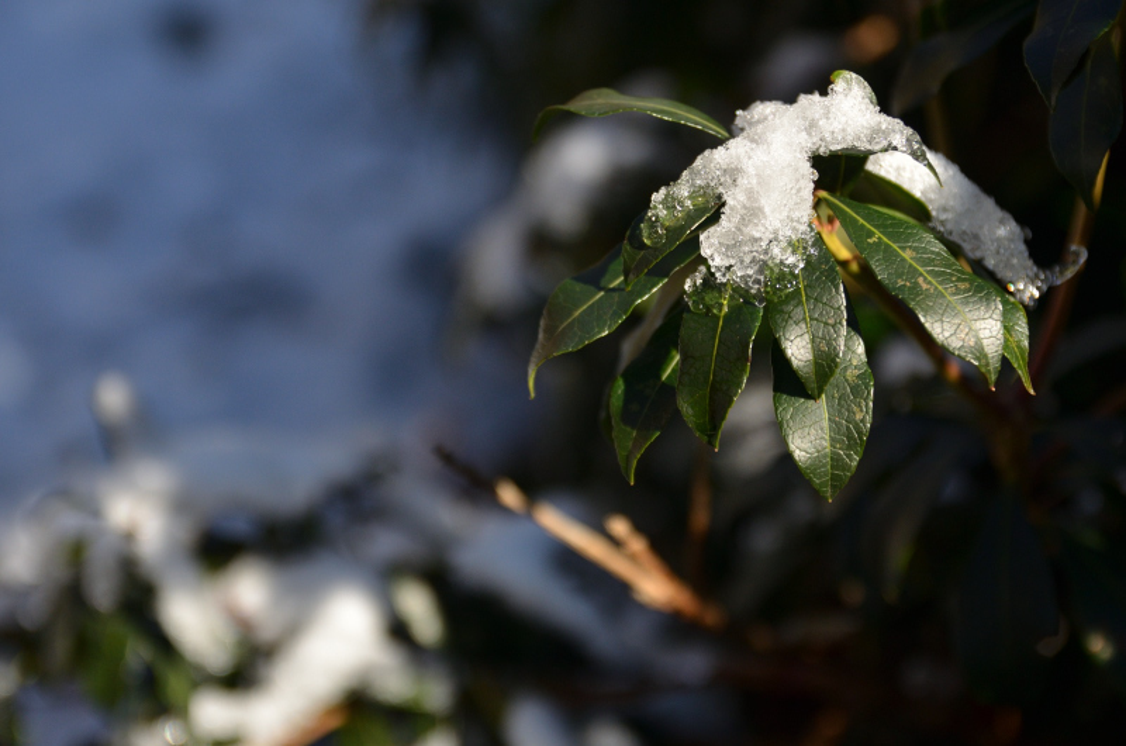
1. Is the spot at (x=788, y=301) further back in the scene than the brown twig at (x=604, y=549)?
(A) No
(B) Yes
(A)
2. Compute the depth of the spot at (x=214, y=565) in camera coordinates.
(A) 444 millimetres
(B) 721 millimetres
(A)
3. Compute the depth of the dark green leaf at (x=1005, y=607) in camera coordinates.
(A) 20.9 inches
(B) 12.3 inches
(B)
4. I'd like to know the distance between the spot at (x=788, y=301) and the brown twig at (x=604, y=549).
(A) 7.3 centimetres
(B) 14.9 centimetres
(B)
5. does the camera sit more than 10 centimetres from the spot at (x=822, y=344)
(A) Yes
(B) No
(A)
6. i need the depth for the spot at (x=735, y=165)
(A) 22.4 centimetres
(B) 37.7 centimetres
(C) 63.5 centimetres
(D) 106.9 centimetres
(A)
